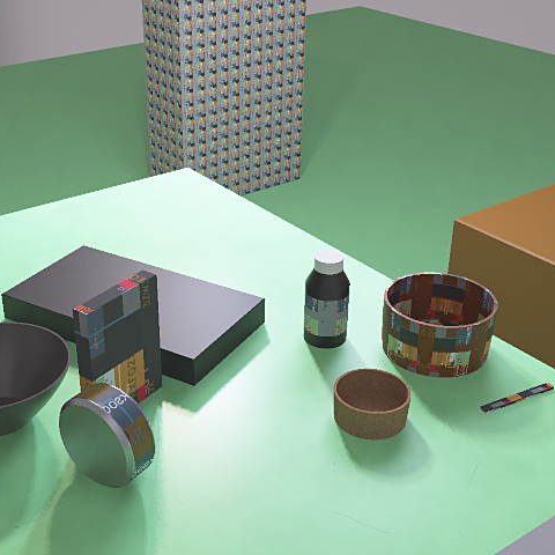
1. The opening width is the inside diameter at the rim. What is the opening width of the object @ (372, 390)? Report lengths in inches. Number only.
2.6
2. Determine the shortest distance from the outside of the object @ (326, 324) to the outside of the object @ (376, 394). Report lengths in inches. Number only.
3.4
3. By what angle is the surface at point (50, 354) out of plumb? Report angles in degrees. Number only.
31
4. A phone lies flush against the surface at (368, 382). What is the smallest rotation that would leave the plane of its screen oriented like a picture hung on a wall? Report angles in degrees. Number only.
4
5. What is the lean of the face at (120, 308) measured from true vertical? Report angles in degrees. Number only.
0
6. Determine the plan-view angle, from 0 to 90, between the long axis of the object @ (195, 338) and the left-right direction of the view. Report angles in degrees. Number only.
29
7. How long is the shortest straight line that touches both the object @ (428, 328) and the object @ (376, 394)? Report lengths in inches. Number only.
2.1
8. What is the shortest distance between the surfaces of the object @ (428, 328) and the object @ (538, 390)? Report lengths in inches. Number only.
2.0
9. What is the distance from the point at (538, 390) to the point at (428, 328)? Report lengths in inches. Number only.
4.8
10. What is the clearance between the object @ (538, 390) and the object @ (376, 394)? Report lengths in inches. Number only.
2.9
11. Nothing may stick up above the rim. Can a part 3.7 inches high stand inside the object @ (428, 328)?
Nope.
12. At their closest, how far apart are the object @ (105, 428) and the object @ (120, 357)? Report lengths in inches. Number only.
0.8
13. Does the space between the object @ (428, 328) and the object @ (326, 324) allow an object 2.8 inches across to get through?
Nope.
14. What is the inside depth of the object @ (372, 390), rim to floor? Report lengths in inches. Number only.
0.9
